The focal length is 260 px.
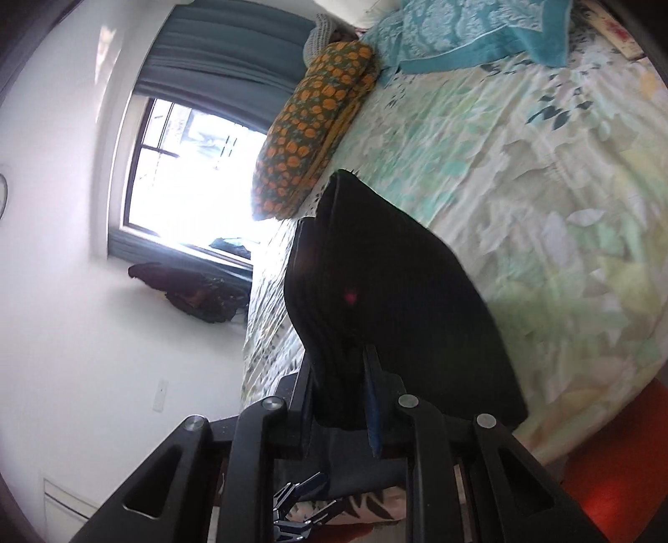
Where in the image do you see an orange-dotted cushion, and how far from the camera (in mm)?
(313,133), 918 mm

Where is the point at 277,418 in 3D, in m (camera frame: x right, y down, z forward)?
(-0.019, 0.041, 0.071)

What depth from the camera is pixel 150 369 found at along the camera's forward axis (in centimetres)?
187.2

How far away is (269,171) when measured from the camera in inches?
39.78

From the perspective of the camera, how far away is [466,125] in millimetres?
309

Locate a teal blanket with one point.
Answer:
[459,33]

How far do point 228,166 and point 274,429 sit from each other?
10.191ft

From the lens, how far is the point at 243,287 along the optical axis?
2.87 meters

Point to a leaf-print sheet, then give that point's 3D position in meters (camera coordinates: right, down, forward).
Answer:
(542, 188), at (0.200, -0.096, 0.177)

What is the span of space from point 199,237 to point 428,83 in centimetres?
335.2

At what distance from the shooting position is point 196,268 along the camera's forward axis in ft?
8.63

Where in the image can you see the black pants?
[397,292]

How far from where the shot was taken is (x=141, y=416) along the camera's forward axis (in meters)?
1.53

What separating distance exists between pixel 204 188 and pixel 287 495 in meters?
3.19

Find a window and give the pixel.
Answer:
[180, 166]

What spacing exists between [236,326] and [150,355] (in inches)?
44.44

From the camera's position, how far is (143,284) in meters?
2.39

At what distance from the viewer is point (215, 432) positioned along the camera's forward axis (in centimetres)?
6.5

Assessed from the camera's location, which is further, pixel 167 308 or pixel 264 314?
pixel 167 308

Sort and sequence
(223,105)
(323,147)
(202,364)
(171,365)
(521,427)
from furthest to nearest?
(202,364) > (171,365) > (223,105) > (323,147) > (521,427)

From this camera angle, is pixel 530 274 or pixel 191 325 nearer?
pixel 530 274

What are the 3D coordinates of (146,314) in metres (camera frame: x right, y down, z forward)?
(-2.063, 0.296, 2.204)
